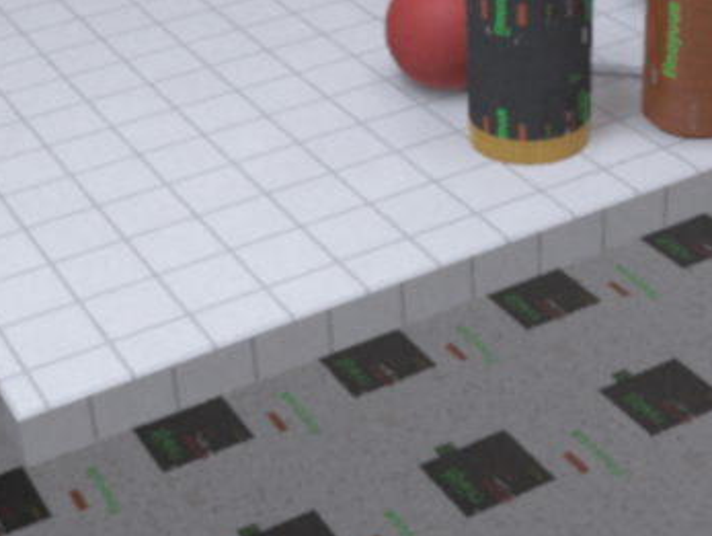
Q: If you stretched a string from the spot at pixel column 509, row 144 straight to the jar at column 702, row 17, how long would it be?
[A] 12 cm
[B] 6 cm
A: A
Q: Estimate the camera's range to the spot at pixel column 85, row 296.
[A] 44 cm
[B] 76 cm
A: B
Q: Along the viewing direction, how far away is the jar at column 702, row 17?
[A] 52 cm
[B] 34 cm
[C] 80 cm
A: C
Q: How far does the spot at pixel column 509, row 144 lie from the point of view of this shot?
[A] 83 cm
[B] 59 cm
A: A
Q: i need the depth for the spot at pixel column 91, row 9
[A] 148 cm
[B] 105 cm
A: B
